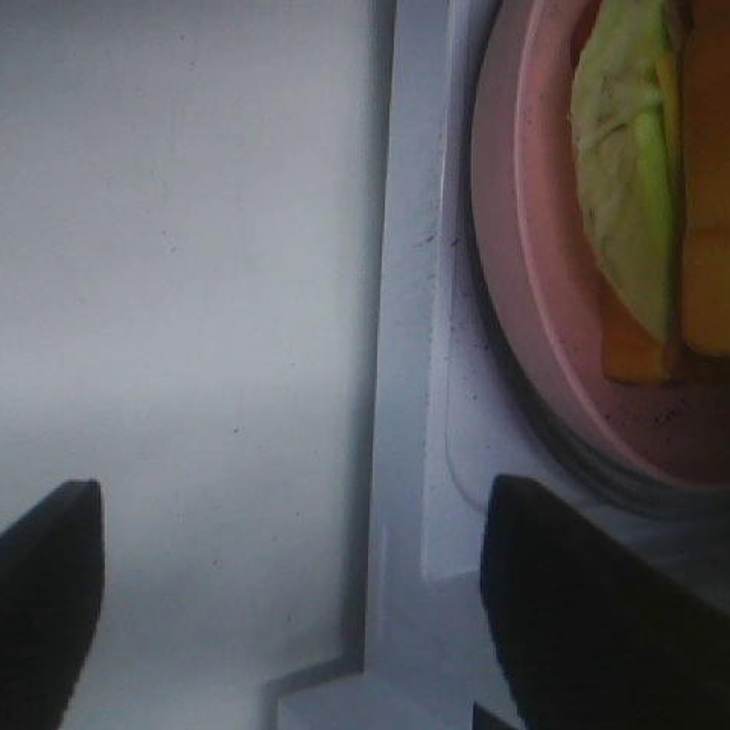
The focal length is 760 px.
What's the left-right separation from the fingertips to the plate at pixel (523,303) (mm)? Right: 67 mm.
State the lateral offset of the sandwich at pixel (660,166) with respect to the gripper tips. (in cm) Right: 12.1 cm.
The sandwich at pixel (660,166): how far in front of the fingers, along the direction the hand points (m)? 0.146 m.
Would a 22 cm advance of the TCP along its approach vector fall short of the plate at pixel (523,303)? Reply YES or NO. NO.
